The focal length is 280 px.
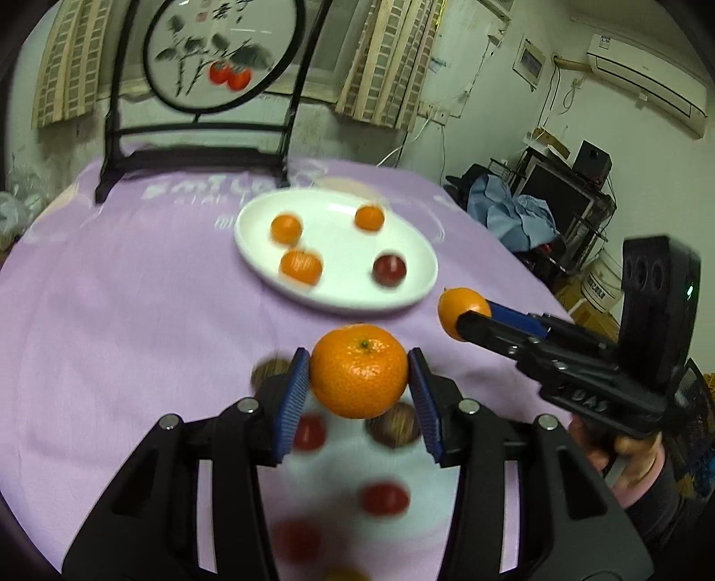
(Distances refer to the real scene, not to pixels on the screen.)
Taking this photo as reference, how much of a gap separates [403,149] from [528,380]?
1.164 metres

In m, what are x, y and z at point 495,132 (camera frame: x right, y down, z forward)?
(0.773, -0.851, 1.230)

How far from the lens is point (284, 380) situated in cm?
8.8

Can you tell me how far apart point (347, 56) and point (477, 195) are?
819 millimetres

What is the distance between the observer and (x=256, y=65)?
0.294m

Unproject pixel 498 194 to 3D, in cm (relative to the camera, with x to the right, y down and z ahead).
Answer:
(65.6, -41.6, 110.9)

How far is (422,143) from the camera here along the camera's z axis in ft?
3.826

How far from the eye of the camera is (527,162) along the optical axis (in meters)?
1.266

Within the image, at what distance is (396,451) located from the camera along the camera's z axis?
0.572 ft

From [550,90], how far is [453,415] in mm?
2012

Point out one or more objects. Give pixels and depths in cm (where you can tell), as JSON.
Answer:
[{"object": "large tangerine", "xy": [359, 370], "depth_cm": 10.1}, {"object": "monitor stand", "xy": [559, 197], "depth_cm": 110.8}, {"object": "round painted panel", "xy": [215, 67], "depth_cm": 28.3}, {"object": "white oval plate", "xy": [416, 244], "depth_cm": 37.8}, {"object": "cloth", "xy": [112, 313]}]

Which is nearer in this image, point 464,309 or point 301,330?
point 464,309

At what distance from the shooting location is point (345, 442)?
0.563 ft

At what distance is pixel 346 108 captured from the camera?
851mm

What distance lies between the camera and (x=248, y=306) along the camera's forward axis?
9.34 inches

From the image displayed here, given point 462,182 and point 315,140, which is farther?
point 462,182

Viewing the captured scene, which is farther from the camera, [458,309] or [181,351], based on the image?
[181,351]

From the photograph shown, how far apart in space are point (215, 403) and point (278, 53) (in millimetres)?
439
